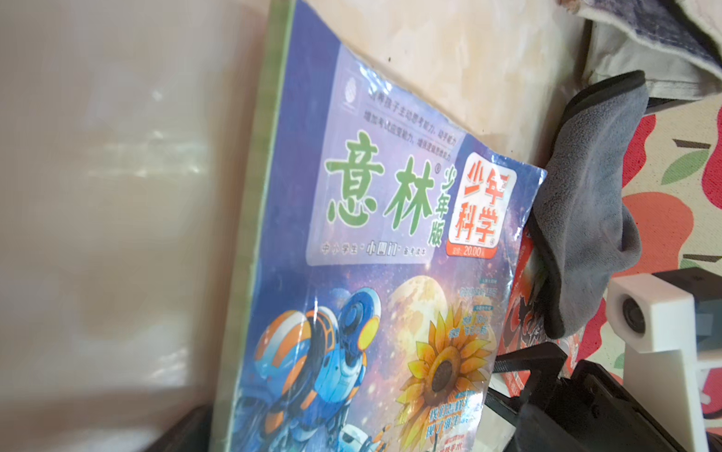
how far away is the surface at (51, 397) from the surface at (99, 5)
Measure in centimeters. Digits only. 8
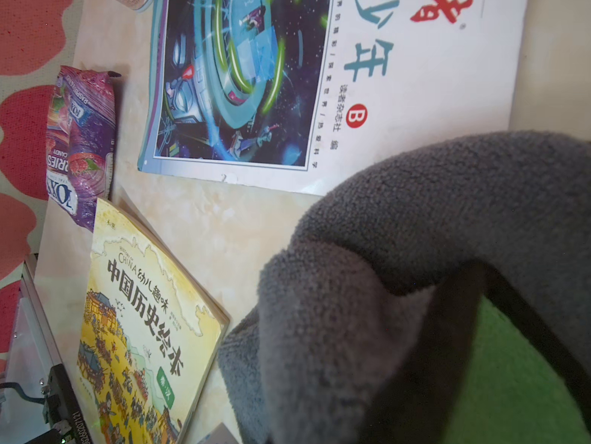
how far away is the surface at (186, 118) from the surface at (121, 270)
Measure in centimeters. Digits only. 16
